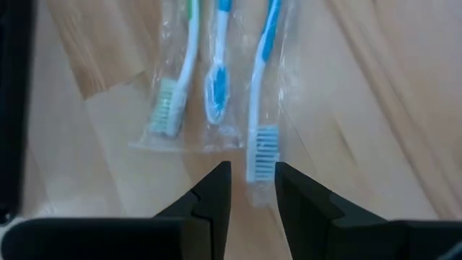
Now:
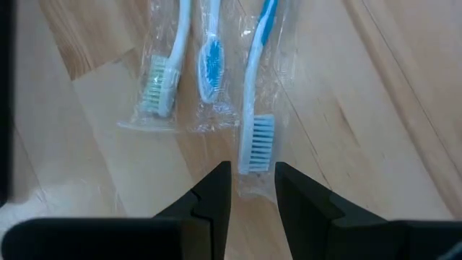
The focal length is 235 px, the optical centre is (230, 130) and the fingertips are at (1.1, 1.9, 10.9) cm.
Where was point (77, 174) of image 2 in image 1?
[86, 190]
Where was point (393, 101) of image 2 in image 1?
[389, 124]
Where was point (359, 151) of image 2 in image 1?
[358, 172]
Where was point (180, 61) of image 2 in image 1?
[187, 85]
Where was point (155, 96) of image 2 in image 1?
[164, 117]
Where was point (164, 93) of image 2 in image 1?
[173, 114]
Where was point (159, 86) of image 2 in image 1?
[167, 107]
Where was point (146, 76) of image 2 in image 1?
[156, 99]
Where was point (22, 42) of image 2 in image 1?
[38, 64]
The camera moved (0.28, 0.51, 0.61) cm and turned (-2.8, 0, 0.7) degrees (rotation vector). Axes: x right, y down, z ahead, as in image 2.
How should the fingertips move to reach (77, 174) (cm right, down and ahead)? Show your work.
Match in image 1: (86, 190)
Lens distortion: small
With the camera's turn undone = (86, 190) rotated by (2.8, 0, -0.7) degrees = (88, 180)
Shift in x = 88 - 77 = 11 px
Pixels from centre = 88 - 230 = -142 px
Depth = (focal length * move right - pixels from centre * move ahead) / shift = (235 * 0.28 - (-142) * 0.61) / 11 = (65.8 - (-86.62)) / 11 = 152.42 / 11 = 13.9 cm
Right of the camera = (x - centre x) * depth / focal length = (77 - 230) * 13.9 / 235 = -9.0 cm
Down from the camera = (y - centre y) * depth / focal length = (174 - 130) * 13.9 / 235 = 2.6 cm
From the fingertips = (right, down, depth) - fingertips = (-9.0, 2.6, 13.9) - (1.1, 1.9, 10.9) = (-10.1, 0.7, 3.0) cm
Between the fingers? no
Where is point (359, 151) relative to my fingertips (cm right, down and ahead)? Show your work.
Match in image 1: (358, 172)
Lens distortion: small
With the camera's turn undone = (358, 172) rotated by (2.8, 0, -0.7) degrees = (357, 159)
Shift in y = 159 - 151 = 8 px, too small to triangulate
Depth: about 11.9 cm
Right of the camera = (x - centre x) * depth / focal length = (359 - 230) * 11.9 / 235 = 6.5 cm
Down from the camera = (y - centre y) * depth / focal length = (151 - 130) * 11.9 / 235 = 1.1 cm
From the fingertips = (right, down, depth) - fingertips = (6.5, 1.1, 11.9) - (1.1, 1.9, 10.9) = (5.4, -0.8, 1.0) cm
Between the fingers? no
